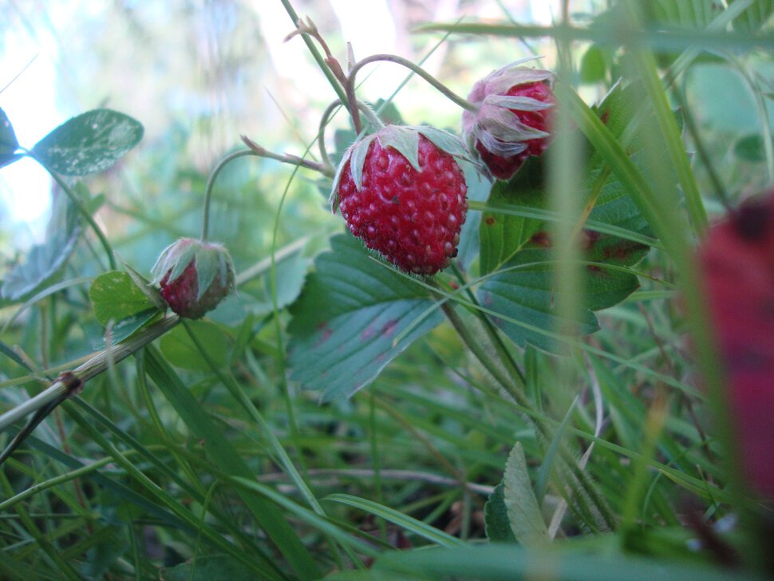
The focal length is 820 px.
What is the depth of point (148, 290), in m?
0.101
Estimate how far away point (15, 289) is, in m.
0.135
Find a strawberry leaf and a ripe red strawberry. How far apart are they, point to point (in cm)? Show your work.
Strawberry leaf: at (531, 244), depth ≈ 10.3 cm
Ripe red strawberry: at (404, 195), depth ≈ 9.3 cm
Gap in the image plane ≈ 1.7 cm
Depth gap = 10.3 - 9.3 = 1.0 cm
Total distance = sqrt(gap in the image plane^2 + depth gap^2) = sqrt(1.7^2 + 1.0^2) = 2.0 cm
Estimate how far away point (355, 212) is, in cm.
9.6
